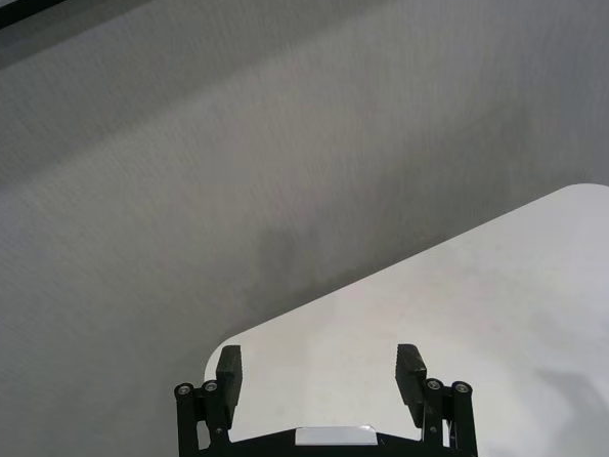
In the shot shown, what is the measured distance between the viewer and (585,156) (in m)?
0.769

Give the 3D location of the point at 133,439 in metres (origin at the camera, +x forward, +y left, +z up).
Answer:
(0.727, 0.319, -0.393)

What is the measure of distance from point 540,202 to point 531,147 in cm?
19.9

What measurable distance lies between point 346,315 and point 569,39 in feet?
1.591

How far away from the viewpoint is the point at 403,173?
0.619 meters

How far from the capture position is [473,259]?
0.517 m

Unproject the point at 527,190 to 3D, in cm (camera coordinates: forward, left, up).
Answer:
(79.0, -43.4, 7.4)

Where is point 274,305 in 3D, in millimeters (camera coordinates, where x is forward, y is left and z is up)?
(673, 50, -130)

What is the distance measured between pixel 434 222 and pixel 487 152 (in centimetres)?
15.0

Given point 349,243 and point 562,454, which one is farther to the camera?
point 349,243

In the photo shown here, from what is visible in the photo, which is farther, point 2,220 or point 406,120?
point 406,120

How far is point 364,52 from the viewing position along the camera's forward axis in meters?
0.470

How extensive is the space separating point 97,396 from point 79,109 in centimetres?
45.9

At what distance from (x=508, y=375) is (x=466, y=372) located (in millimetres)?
41

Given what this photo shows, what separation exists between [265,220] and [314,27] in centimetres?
24.7

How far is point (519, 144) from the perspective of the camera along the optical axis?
0.684 meters

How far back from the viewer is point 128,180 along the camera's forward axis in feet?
1.423

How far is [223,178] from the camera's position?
488 mm

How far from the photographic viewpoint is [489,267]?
0.504 m

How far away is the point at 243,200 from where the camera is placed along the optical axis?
0.521m
